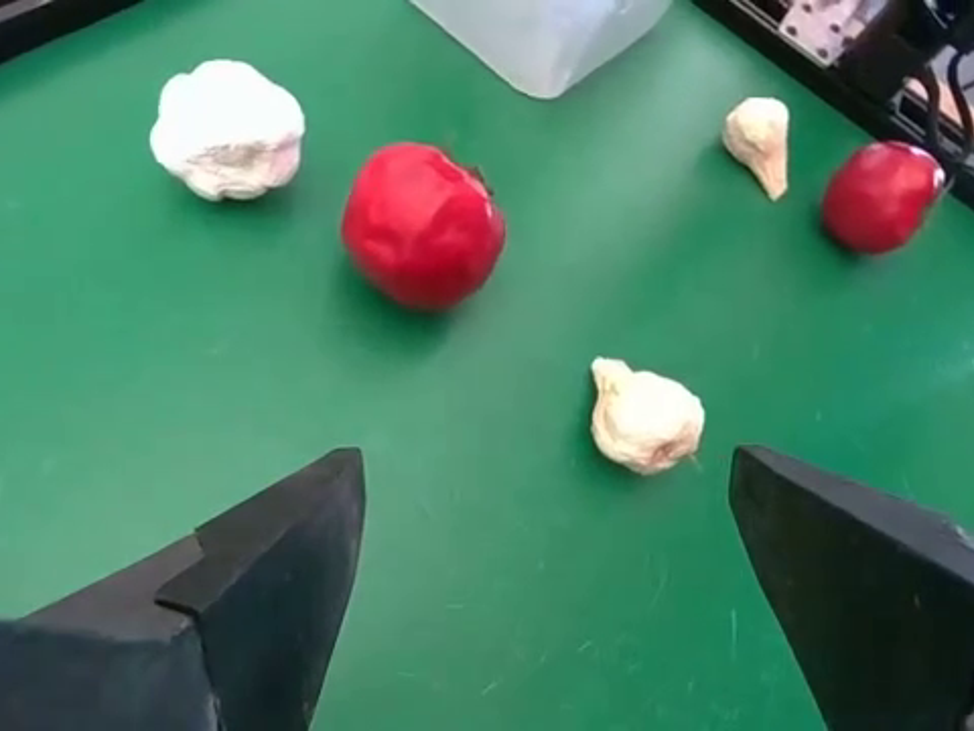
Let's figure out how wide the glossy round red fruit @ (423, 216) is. 66 mm
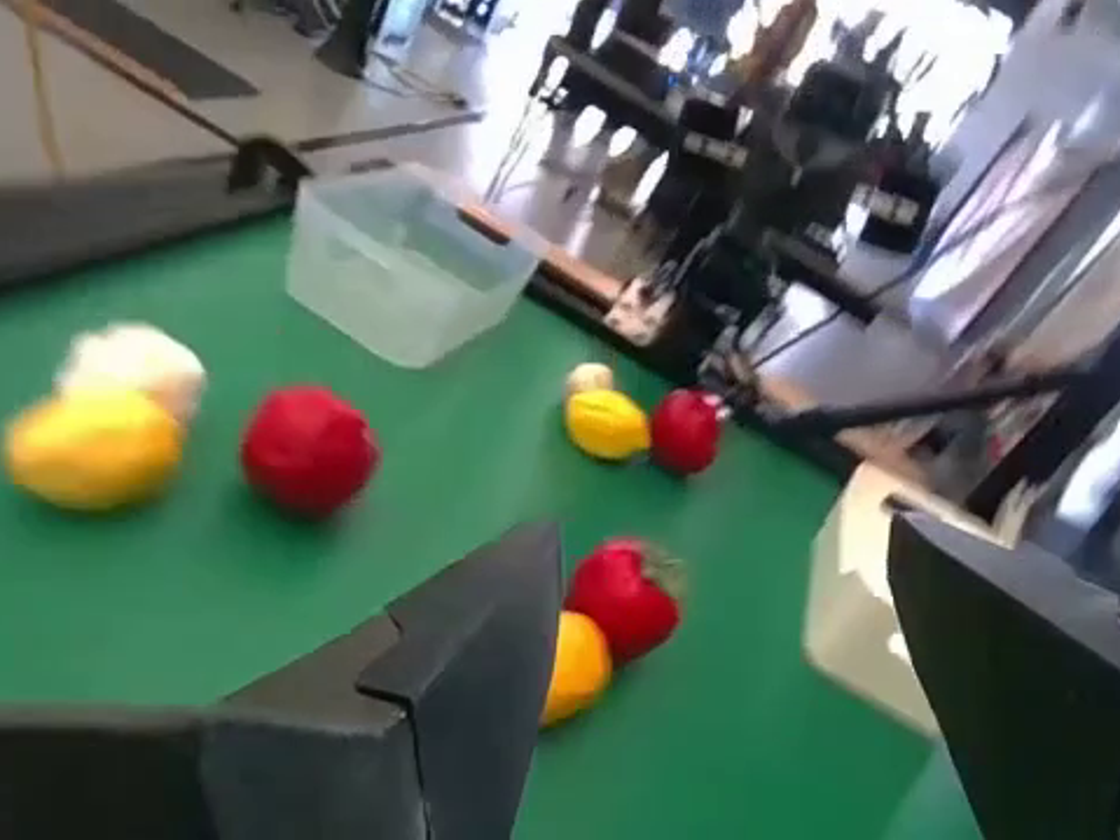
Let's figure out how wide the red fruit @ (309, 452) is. 63 mm
